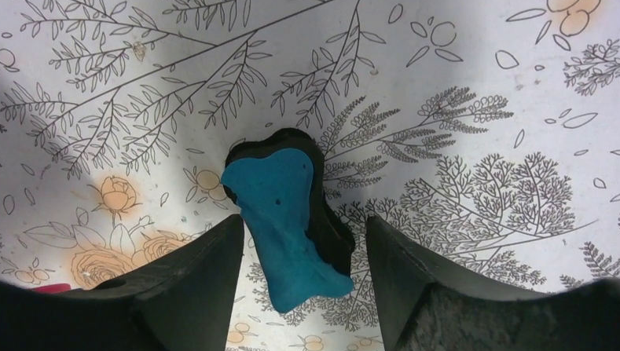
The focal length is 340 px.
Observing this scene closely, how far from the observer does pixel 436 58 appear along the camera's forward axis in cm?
11.9

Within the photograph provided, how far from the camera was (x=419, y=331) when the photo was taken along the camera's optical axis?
0.079 m

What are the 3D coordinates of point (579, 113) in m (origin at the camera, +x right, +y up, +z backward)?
(0.099, 0.023, -0.126)

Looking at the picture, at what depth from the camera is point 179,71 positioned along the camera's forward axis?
0.409ft

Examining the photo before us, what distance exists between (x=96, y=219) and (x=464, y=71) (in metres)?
0.171

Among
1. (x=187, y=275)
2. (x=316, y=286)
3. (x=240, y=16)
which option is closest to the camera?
(x=187, y=275)

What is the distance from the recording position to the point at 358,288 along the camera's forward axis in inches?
6.82

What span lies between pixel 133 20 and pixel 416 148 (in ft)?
0.369

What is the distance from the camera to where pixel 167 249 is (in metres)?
0.167

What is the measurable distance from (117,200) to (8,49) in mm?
69

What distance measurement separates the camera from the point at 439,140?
0.437 feet

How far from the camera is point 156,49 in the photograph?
0.397 ft

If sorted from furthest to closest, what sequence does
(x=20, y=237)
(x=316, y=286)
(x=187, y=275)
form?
1. (x=20, y=237)
2. (x=316, y=286)
3. (x=187, y=275)

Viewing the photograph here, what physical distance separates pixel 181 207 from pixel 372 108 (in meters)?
0.095

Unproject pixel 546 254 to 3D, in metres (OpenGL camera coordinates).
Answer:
(0.110, -0.037, -0.157)

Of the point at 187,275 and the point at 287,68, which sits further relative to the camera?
the point at 287,68

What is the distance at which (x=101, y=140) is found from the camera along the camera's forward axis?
13.9 cm

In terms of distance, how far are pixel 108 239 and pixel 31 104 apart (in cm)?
6.9

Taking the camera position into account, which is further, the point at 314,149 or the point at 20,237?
the point at 20,237

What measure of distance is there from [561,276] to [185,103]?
18.9 centimetres

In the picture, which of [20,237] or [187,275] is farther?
[20,237]

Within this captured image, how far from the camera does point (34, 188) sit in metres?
0.153

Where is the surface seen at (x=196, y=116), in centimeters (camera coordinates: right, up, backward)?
(-4.4, 2.3, -13.3)
